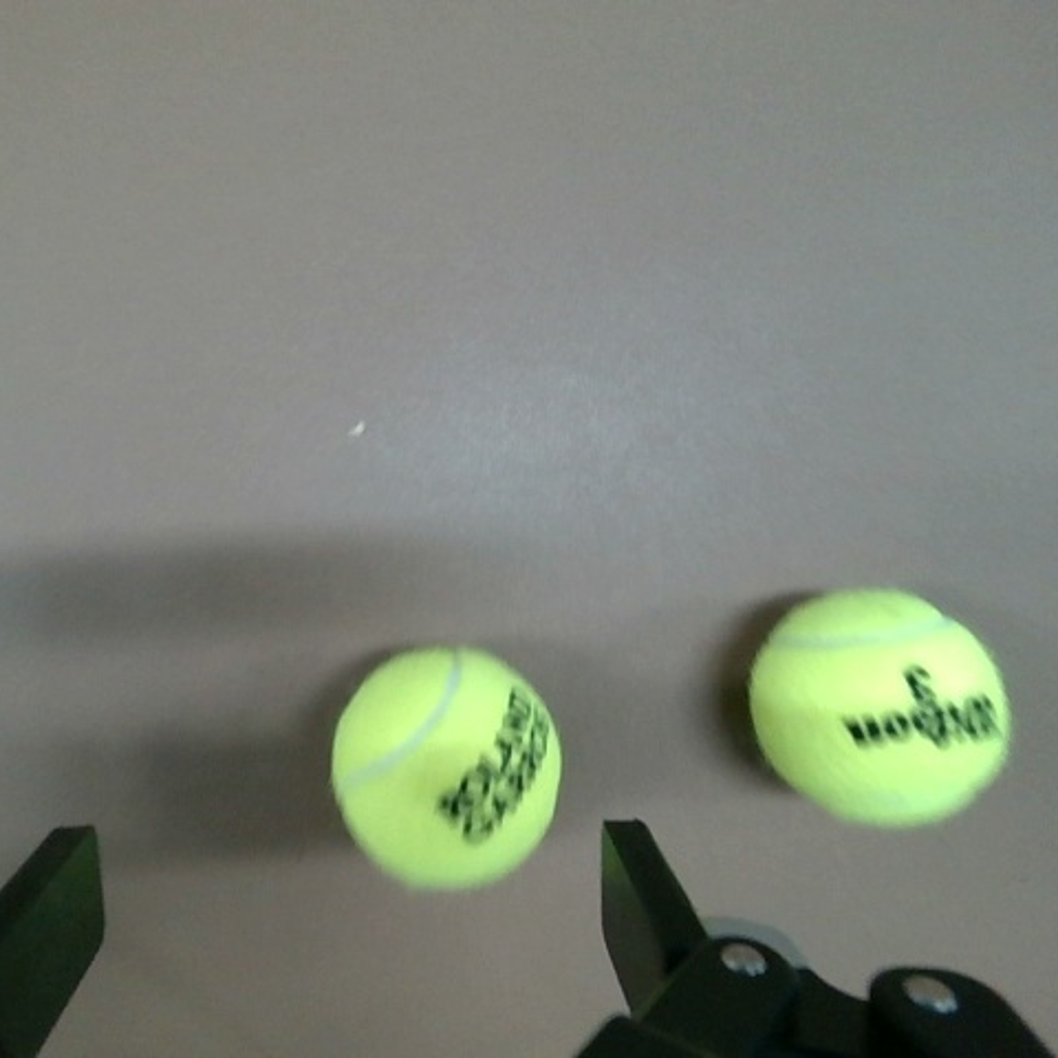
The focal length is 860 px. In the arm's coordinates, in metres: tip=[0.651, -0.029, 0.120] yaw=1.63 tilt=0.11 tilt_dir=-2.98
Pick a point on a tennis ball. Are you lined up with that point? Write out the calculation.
Tennis ball: pixel (444, 770)
Where the gripper would land: (369, 747)
Offset right in the image ≈ 0.020 m
Offset up in the image ≈ -0.004 m
Image right, in the arm's axes = (cos(yaw), sin(yaw)) = (cos(1.63), sin(1.63)) = (-0.059, 0.998)
Image up, in the arm's axes = (-sin(yaw), cos(yaw)) = (-0.998, -0.059)
Move = offset right × image right + offset up × image up = 0.020 × (-0.059, 0.998) + (-0.004) × (-0.998, -0.059) = (0.003, 0.020) m
New position = tip + move = (0.651, -0.029) + (0.003, 0.020) = (0.654, -0.009) m
Distance to move = √(0.003² + 0.020²) = 0.02022 m
Lined up (within 0.02 m)? 0.02022 ≥ 0.02, so no
